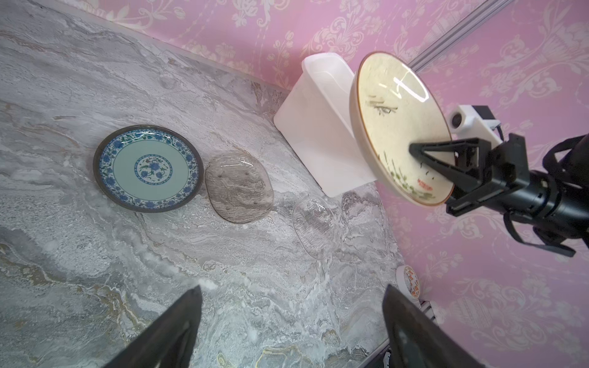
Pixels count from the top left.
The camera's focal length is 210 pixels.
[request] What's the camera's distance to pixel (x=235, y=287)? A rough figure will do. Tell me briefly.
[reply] 36 centimeters.
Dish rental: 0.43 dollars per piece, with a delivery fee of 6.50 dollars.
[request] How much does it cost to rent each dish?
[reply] Each dish costs 0.43 dollars to rent.
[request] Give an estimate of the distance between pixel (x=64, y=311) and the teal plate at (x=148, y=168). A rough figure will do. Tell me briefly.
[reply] Roughly 20 centimeters.
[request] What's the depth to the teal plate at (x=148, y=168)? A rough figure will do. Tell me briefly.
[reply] About 35 centimeters from the camera.
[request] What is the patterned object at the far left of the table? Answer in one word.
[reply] Plate
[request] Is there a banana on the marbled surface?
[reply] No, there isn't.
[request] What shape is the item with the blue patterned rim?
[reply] Round
